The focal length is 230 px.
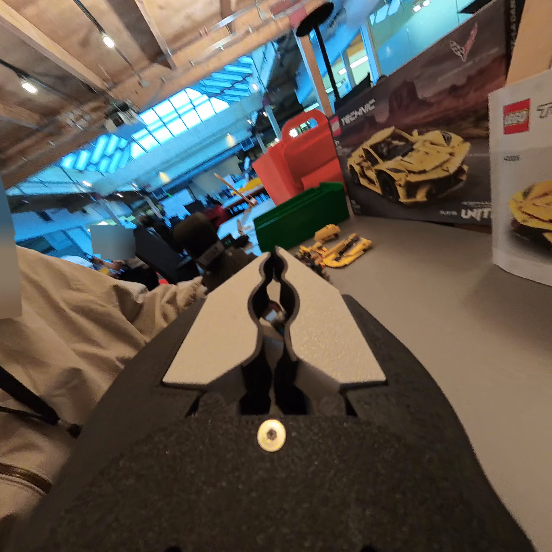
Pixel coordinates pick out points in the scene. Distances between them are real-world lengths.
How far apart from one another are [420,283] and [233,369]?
338mm

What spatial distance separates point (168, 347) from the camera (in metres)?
0.07

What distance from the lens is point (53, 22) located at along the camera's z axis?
2.75 meters

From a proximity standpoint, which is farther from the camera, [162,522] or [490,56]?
[490,56]

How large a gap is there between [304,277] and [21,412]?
1.261 ft

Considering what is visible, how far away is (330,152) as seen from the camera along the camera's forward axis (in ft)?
2.70

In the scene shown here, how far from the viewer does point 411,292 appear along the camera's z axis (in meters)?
0.32

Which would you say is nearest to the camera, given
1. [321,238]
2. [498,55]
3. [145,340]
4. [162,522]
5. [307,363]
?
[162,522]

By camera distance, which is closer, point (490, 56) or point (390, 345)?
point (390, 345)

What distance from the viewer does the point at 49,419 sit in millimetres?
285

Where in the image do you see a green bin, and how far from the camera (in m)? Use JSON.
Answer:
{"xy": [301, 218], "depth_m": 0.656}

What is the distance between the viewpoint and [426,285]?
1.046ft

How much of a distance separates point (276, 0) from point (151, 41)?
2.25 meters

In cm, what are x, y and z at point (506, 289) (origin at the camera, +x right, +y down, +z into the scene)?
(25.6, 1.5, 25.7)

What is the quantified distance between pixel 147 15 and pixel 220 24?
131.5 cm

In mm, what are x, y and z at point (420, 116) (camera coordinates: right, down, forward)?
(230, -253, 367)

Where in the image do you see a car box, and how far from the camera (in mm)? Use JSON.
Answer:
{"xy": [418, 149], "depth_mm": 398}

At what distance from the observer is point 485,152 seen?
0.31m

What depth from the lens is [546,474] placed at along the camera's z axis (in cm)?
14.1
